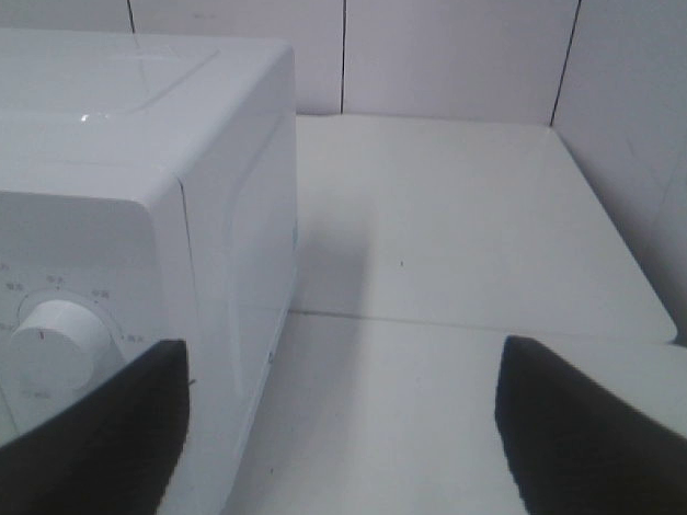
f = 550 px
What's the length of the vector from the spot at [59, 13] to the spot at [480, 391]?
[A] 458mm [B] 918mm [C] 1840mm

B

Let me know the depth of the spot at [405, 368].
[A] 493mm [B] 305mm

A

How much distance separates the camera from the spot at [480, 391]?
[A] 959mm [B] 234mm [C] 473mm

C

